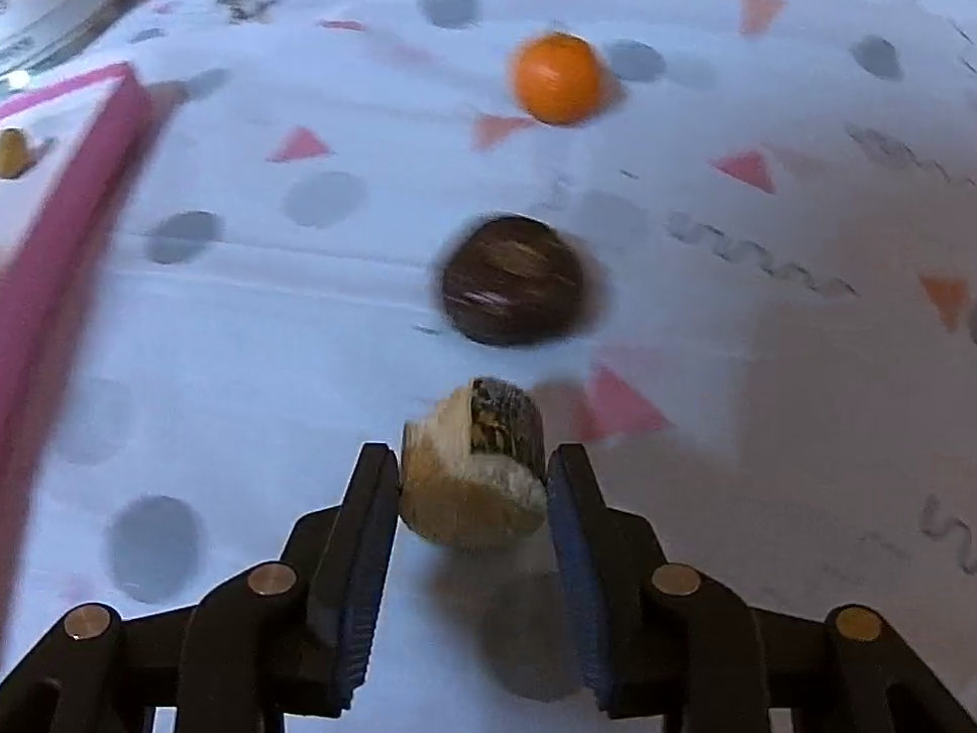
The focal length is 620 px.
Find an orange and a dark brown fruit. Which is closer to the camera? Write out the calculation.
Orange: pixel (560, 75), depth ≈ 23.4 cm
Dark brown fruit: pixel (515, 285), depth ≈ 17.0 cm
Compare the depths: 17.0 < 23.4
Closer to the camera: dark brown fruit
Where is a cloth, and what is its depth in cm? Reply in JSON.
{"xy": [936, 344], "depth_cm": 16.6}
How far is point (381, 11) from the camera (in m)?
0.310
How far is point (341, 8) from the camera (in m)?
0.321
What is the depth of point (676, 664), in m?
0.066
